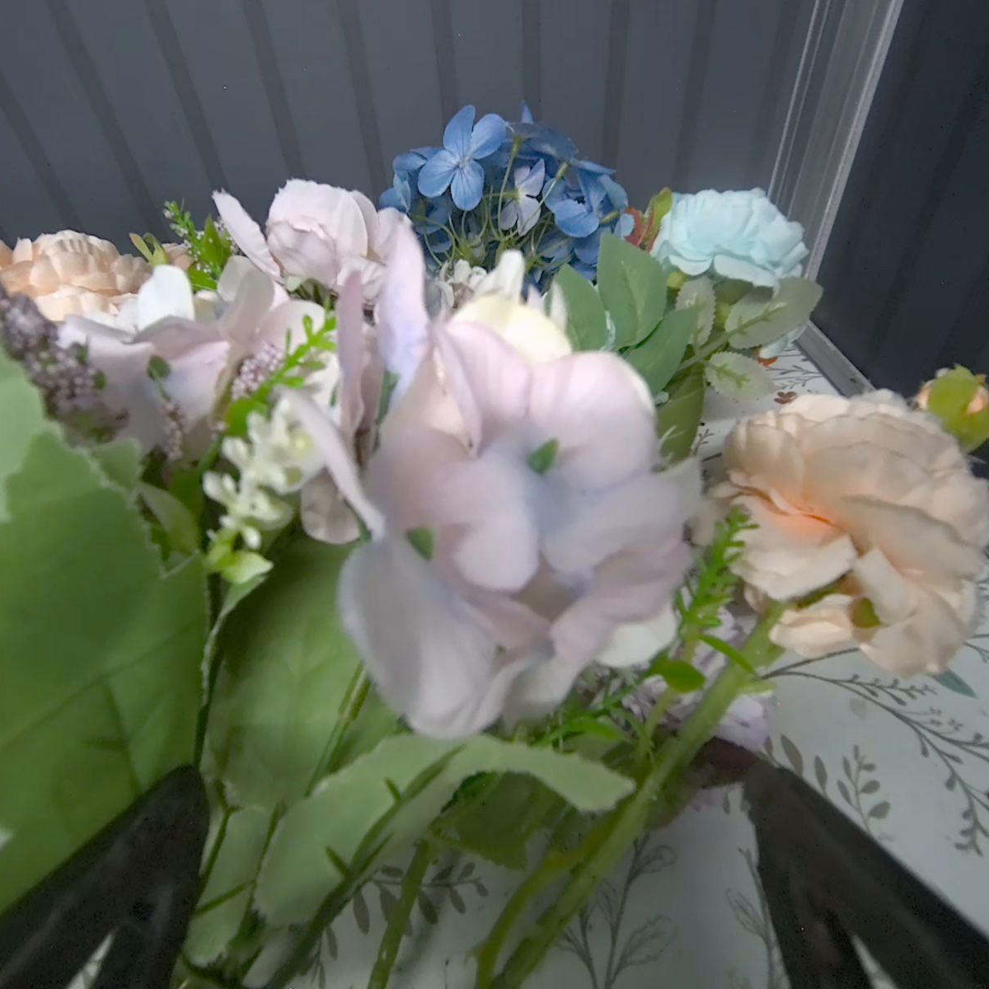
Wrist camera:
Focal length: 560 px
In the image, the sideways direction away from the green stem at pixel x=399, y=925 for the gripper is right.
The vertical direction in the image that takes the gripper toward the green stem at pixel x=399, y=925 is down.
